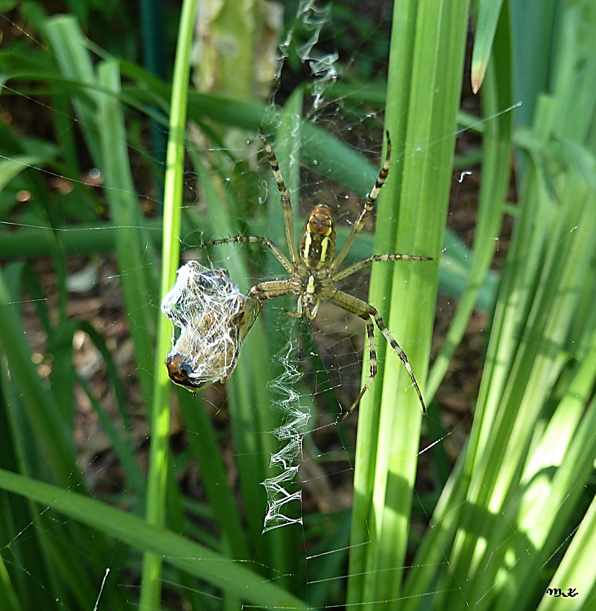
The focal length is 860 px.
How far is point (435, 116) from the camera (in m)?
0.07
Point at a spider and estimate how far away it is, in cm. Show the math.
Location: (324, 267)
Edge pixels: (261, 128), (425, 411)
Apparent size = sqrt((425 - 261)^2 + (411 - 128)^2) = 327 px
Physical size ≈ 4.1 cm
Distance from the camera = focal length * physical size / apparent size = 860 * 4.1 / 327 = 10.8 cm
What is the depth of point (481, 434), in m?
0.08
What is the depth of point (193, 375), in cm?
7.7
